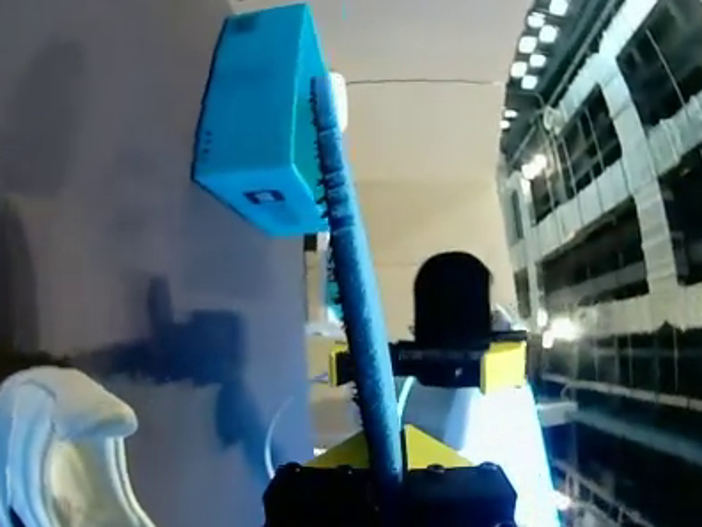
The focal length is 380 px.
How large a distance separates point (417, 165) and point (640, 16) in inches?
210.25

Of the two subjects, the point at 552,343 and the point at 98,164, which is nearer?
the point at 98,164

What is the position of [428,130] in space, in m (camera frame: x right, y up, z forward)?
(0.547, 0.986, 2.601)

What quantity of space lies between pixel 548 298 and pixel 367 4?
6711mm

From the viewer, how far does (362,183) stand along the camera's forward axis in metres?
2.912

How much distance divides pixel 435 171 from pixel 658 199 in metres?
4.009

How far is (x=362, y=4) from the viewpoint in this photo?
5.909 ft

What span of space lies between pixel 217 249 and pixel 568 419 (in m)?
7.463

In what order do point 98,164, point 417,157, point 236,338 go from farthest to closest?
point 417,157
point 236,338
point 98,164

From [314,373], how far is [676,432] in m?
5.178

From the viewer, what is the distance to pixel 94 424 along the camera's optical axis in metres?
0.141

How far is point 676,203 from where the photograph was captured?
3853 mm

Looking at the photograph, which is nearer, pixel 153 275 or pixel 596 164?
pixel 153 275

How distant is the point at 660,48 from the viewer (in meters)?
3.669

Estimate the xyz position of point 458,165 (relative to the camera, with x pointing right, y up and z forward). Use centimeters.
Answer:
(83.4, 78.3, 282.1)

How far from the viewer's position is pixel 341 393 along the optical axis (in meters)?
2.309

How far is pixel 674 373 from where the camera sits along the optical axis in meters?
3.657

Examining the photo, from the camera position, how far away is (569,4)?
4.607 meters

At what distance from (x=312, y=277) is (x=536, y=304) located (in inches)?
246.32

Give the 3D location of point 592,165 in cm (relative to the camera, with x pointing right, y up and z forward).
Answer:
(429.6, 184.4, 558.8)

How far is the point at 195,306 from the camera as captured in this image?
18.26 inches

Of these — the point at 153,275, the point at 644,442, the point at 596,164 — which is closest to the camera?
the point at 153,275

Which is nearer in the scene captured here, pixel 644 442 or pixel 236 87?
pixel 236 87
